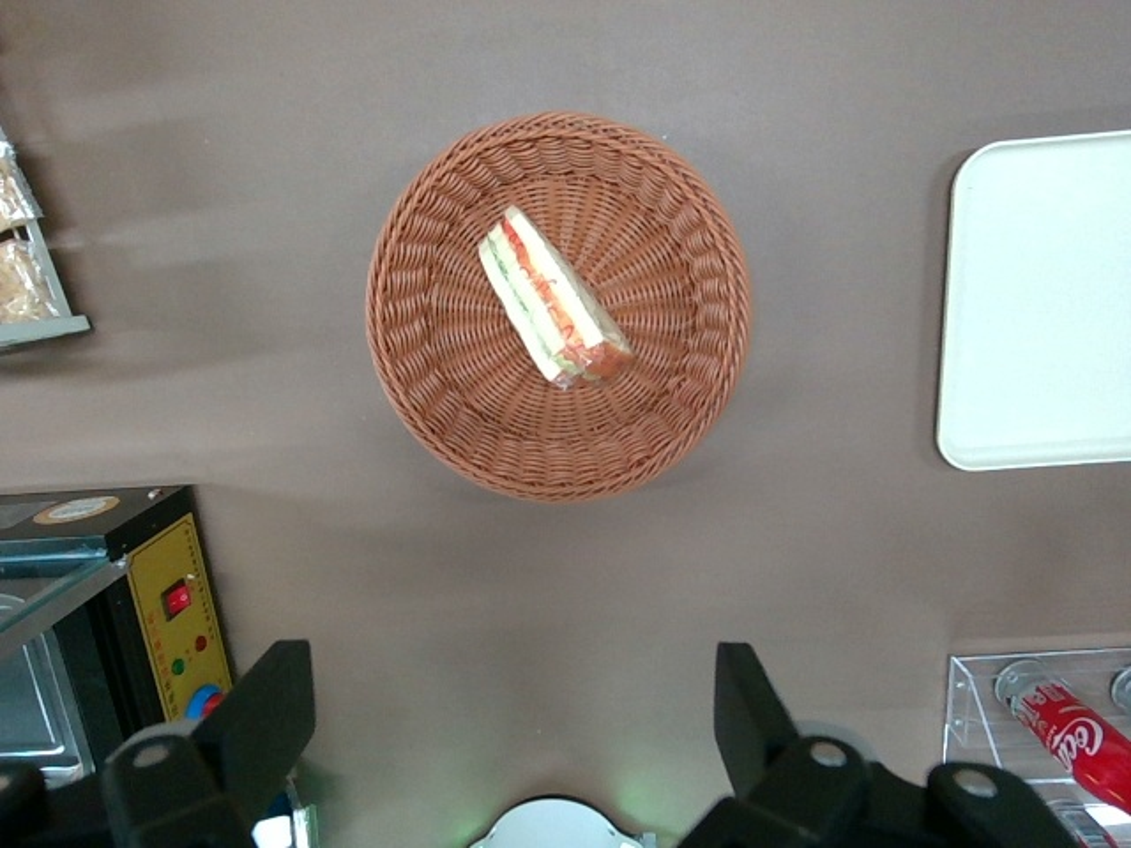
Q1. I need the width of the round reddish-brown basket. Measure in inches. A rough figure will do.
A1. About 11in.

Q2. Could you estimate how far the round reddish-brown basket is from the camera in inches? A rough figure will do.
A2. About 22in.

Q3. Which sits in front relative to the camera, the sandwich or the cream tray?
A3. The sandwich.

